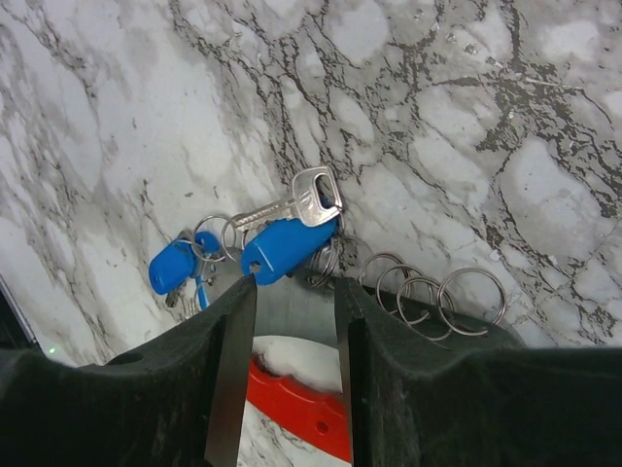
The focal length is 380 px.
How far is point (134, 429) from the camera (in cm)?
5.3
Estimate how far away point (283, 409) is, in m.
0.183
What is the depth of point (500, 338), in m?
0.135
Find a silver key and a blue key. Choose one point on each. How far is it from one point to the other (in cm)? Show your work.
Silver key: at (303, 206), depth ≈ 16.5 cm
Blue key: at (288, 242), depth ≈ 16.2 cm
Difference in the image plane ≈ 1.7 cm
Depth difference = 16.5 − 16.2 = 0.3 cm
Total distance = √(difference in the image plane² + depth difference²) = √(1.7² + 0.3²) = 1.7 cm
